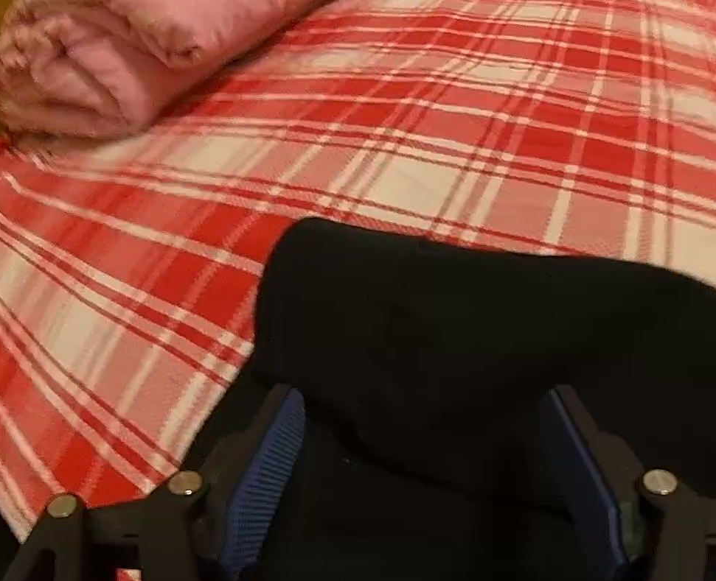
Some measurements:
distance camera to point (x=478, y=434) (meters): 0.146
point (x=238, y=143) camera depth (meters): 0.321
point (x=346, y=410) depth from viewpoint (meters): 0.162
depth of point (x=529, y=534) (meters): 0.122
